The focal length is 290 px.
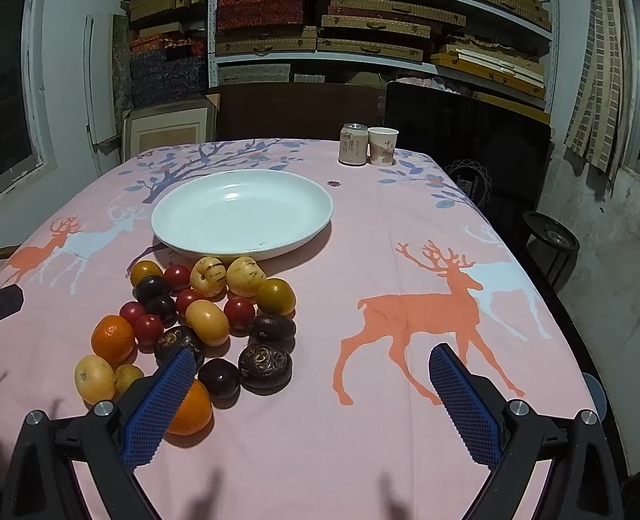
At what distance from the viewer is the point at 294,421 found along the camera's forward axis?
0.618ft

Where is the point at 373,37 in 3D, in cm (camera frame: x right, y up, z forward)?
(26.9, 110.4, 110.6)

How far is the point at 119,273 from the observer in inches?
11.96

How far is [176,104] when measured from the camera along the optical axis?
1.29 metres

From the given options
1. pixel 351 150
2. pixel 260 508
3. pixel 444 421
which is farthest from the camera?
pixel 351 150

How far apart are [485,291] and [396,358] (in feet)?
0.51

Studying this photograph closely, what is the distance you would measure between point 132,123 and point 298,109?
98.9 cm

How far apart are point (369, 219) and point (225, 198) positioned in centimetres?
23.4

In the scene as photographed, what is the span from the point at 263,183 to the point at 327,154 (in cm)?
26.7

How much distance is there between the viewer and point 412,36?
106.3cm

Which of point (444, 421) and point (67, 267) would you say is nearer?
point (444, 421)

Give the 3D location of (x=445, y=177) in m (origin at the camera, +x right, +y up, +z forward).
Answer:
(0.281, 0.186, 0.586)

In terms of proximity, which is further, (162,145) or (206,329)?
(162,145)

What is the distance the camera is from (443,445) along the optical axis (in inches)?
6.71

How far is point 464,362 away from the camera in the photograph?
9.07 inches

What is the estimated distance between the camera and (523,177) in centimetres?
128.3

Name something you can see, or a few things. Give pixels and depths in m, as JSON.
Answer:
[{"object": "bare white plate", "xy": [243, 213], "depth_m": 0.417}]

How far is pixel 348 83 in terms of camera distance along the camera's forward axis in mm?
1306
